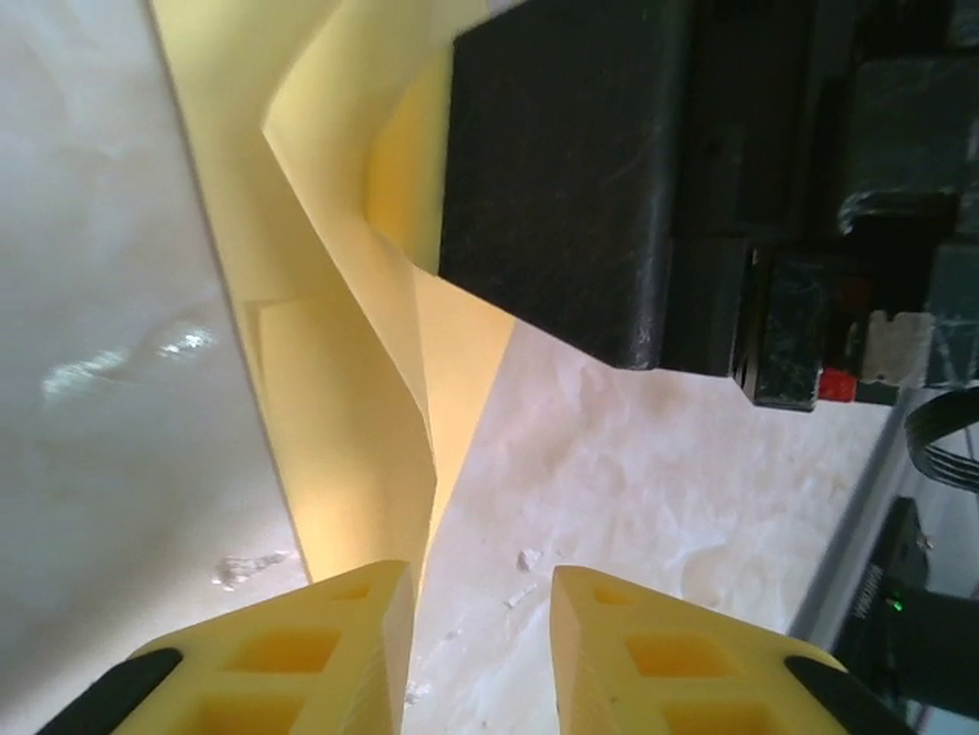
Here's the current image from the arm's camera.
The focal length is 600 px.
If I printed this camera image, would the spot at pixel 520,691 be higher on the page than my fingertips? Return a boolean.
false
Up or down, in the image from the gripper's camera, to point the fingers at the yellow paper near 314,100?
up
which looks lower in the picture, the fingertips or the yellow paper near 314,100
the fingertips
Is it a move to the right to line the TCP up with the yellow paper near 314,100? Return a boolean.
false
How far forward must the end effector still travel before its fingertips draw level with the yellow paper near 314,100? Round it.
approx. 7 centimetres
